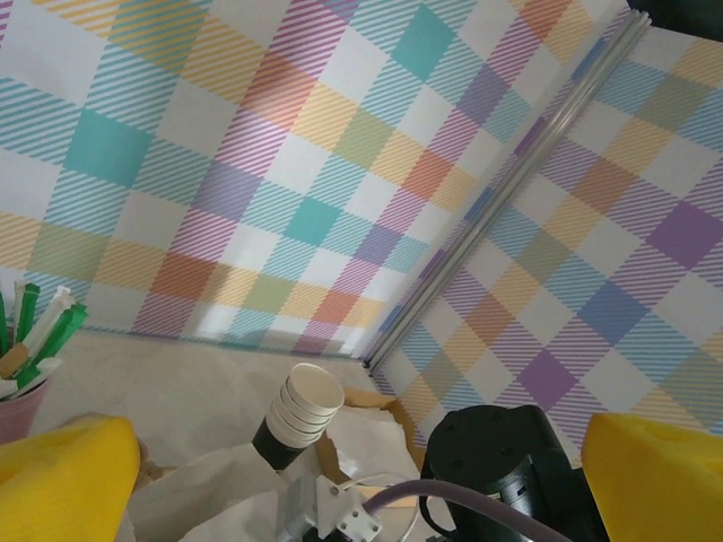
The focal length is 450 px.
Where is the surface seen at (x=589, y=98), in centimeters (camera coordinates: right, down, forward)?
(47.3, -35.1, 88.8)

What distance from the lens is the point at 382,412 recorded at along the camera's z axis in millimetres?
946

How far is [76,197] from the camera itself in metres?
0.609

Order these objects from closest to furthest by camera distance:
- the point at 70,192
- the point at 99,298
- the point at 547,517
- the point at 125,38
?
1. the point at 547,517
2. the point at 125,38
3. the point at 70,192
4. the point at 99,298

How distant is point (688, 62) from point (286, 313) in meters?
0.876

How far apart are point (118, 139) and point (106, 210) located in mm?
110

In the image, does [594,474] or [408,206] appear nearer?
[594,474]

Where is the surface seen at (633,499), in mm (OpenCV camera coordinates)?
(50, 41, 78)

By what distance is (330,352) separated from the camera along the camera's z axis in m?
1.090

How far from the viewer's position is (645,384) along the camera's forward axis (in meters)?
0.736

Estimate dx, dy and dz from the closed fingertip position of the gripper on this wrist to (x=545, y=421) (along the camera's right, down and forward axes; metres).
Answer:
(0.102, 0.046, 0.147)

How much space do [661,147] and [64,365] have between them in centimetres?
104.2

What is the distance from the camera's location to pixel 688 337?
0.706m

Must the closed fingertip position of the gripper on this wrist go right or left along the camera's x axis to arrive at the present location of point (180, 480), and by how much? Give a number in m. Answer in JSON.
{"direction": "left", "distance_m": 0.131}

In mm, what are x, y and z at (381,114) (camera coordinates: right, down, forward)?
(44, -267, 747)

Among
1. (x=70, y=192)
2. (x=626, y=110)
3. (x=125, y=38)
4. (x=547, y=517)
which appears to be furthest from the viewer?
(x=626, y=110)

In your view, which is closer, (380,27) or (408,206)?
(380,27)

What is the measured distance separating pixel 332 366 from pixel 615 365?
1.890ft

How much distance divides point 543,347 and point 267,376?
0.550m

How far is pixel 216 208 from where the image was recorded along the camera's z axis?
2.352ft

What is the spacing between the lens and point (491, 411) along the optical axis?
25.7 centimetres

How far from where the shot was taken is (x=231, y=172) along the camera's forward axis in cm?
69.1

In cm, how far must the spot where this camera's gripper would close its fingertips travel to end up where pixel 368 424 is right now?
83.1

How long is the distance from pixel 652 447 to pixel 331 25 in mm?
674

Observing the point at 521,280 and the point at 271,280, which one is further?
the point at 521,280

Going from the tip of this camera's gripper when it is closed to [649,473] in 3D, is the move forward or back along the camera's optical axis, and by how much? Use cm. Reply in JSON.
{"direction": "back", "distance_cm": 1.9}

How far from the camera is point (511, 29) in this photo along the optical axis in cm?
75.9
